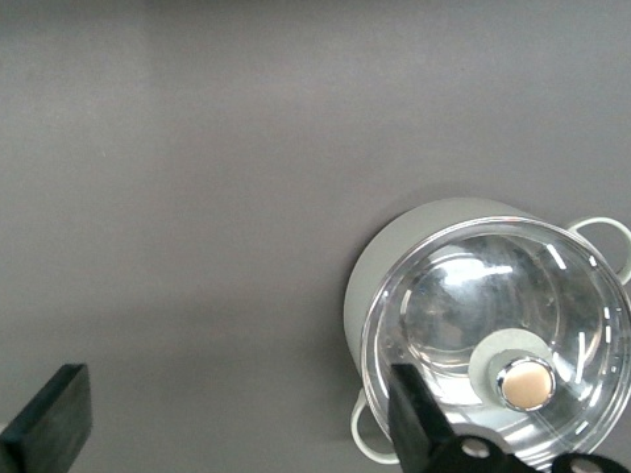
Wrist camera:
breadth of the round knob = 44 millimeters.
